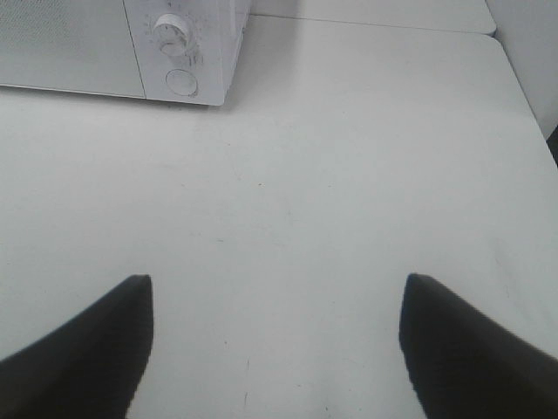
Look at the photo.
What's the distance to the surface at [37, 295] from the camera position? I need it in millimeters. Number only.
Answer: 377
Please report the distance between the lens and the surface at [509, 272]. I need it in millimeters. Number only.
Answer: 417
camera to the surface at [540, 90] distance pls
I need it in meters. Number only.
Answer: 0.562
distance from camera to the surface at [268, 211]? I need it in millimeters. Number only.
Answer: 446
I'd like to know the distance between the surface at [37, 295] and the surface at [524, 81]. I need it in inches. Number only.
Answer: 25.0
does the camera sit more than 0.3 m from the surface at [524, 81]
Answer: Yes
